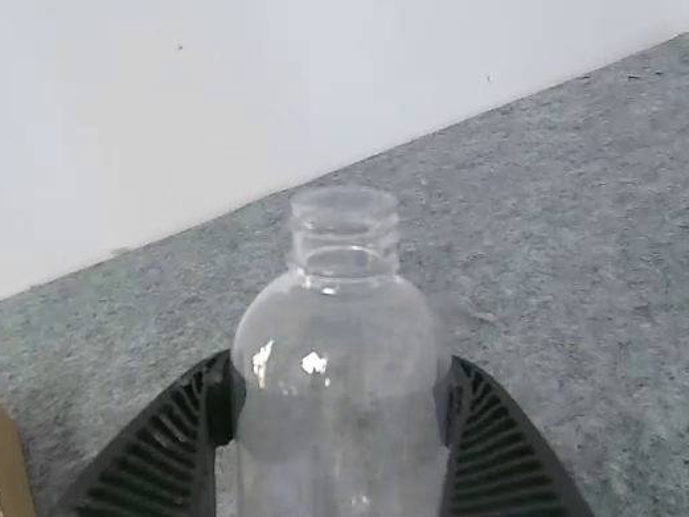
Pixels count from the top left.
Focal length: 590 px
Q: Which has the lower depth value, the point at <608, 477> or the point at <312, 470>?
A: the point at <312, 470>
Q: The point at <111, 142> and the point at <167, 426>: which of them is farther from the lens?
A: the point at <111, 142>
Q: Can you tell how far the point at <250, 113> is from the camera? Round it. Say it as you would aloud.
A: forty-six centimetres
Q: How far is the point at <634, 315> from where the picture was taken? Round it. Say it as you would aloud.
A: thirty centimetres
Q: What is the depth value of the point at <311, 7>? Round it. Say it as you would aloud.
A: forty-three centimetres
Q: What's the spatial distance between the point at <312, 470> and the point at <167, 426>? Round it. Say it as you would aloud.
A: three centimetres
